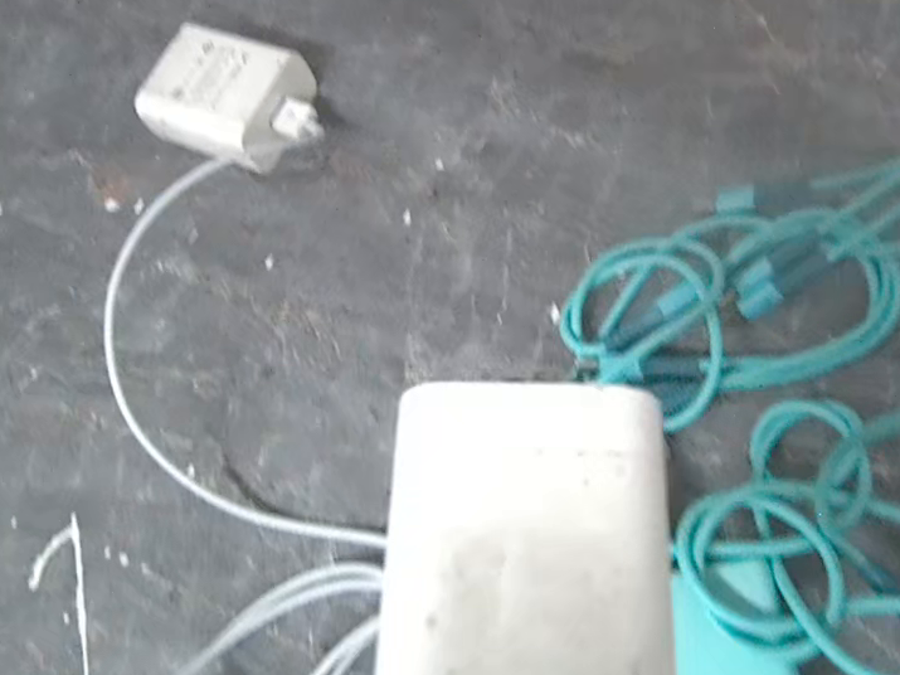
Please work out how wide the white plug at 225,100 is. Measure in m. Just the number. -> 0.049
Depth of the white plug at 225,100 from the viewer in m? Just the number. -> 0.340
